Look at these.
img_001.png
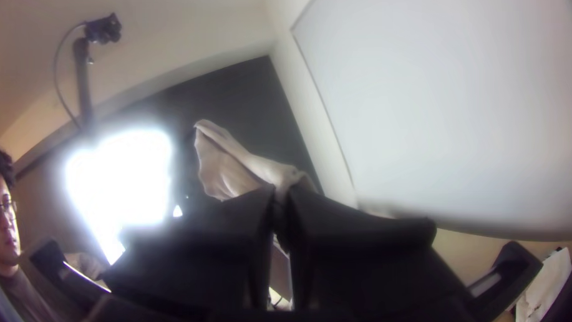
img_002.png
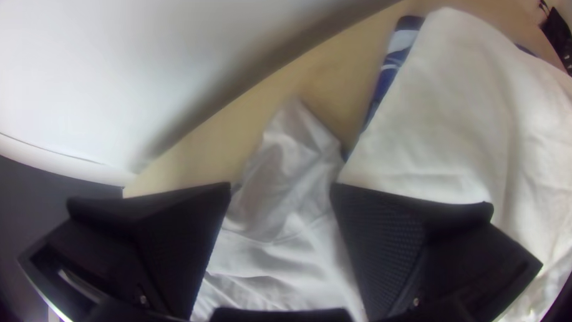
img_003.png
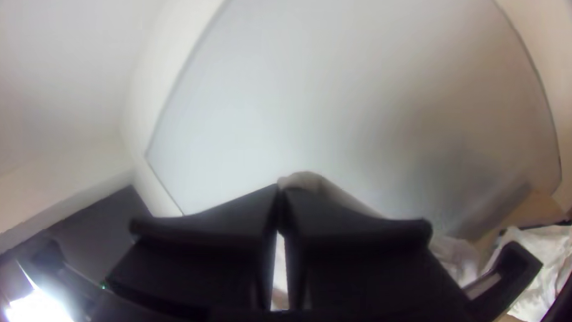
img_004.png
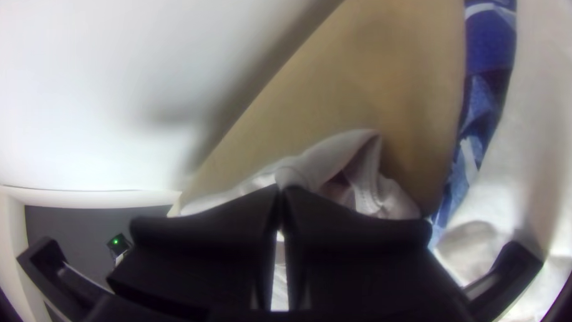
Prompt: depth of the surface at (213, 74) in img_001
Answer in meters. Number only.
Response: 1.75

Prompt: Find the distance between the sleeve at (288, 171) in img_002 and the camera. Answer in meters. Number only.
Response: 0.25

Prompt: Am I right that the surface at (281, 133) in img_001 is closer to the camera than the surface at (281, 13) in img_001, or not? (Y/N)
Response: N

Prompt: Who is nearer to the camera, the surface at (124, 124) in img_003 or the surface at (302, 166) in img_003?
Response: surface at (302, 166) in img_003

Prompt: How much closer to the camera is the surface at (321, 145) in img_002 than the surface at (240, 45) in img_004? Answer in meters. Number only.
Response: 0.13

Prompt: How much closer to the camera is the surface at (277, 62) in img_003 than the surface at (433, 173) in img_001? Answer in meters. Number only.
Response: 0.14

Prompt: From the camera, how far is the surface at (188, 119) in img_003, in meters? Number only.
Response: 0.95

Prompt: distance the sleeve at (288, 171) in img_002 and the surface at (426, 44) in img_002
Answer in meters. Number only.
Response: 0.19

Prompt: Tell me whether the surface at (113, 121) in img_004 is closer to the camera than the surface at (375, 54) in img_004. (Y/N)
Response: N

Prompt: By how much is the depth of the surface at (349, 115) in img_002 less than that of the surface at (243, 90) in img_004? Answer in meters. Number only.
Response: 0.28

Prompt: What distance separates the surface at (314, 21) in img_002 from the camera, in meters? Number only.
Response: 0.40

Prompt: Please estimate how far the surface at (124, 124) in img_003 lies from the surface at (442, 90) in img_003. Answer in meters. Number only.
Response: 1.90

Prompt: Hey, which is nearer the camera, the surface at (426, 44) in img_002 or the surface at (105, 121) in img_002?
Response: surface at (426, 44) in img_002

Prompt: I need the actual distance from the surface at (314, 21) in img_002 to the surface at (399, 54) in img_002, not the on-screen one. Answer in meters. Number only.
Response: 0.32

